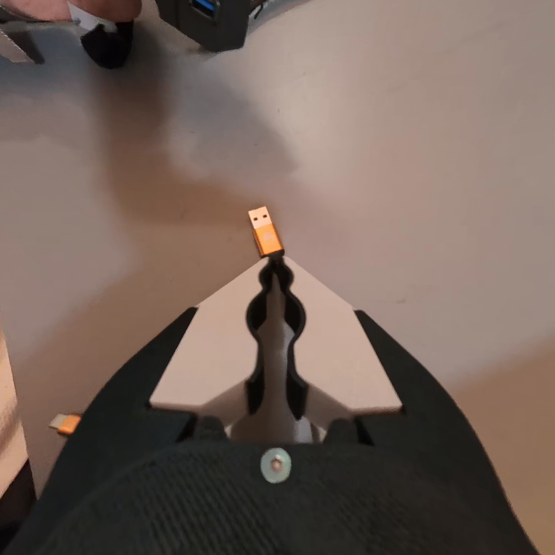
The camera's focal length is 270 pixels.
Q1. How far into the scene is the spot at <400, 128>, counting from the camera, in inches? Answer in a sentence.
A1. The image puts the spot at <400, 128> at a depth of 6.7 inches.

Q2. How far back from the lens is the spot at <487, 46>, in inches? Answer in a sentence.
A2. The distance from the camera to the spot at <487, 46> is 6.8 inches.

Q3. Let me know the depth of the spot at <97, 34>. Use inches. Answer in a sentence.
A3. In camera coordinates, the spot at <97, 34> has a depth of 6.8 inches.

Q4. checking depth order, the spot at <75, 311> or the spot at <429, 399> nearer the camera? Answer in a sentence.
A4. In this photo, of the spot at <75, 311> and the spot at <429, 399>, the one closer to the camera is the spot at <429, 399>.

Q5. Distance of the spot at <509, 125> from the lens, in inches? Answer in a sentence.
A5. Along the camera's viewing axis, the spot at <509, 125> is 6.5 inches out.

